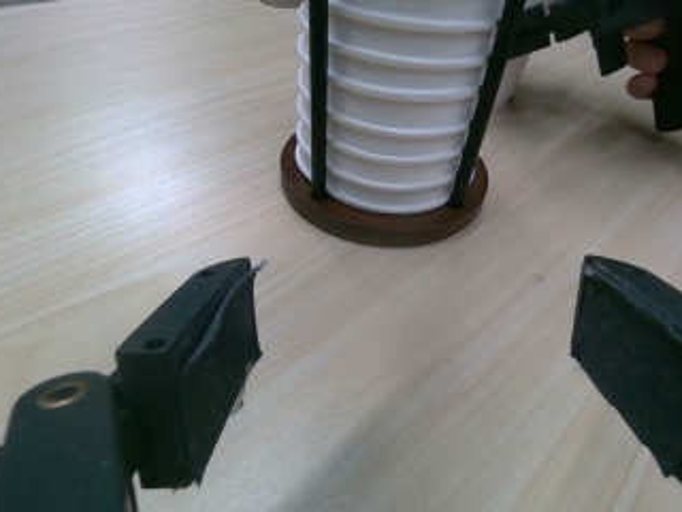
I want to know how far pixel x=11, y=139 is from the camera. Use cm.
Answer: Around 25.5 centimetres.
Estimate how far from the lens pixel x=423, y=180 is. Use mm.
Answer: About 197 millimetres.
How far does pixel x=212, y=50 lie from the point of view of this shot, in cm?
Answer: 35.3 centimetres from the camera.
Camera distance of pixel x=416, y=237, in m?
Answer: Somewhere near 0.208 metres.
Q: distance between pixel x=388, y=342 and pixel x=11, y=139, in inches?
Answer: Close to 9.0 inches.
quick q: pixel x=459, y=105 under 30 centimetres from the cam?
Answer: Yes
